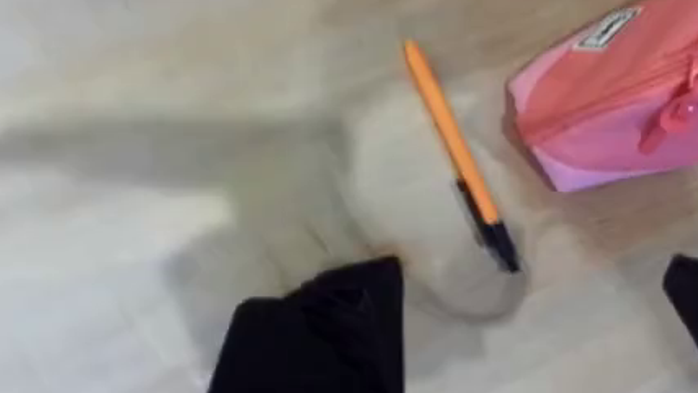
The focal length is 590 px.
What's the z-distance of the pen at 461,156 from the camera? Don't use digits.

thirty-four centimetres

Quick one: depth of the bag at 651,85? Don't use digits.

twenty-seven centimetres

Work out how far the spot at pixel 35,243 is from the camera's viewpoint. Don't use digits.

twenty-nine centimetres

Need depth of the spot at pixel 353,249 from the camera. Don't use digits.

thirty-three centimetres

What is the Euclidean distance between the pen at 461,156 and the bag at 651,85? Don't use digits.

eleven centimetres

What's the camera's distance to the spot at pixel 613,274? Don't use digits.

thirty-seven centimetres

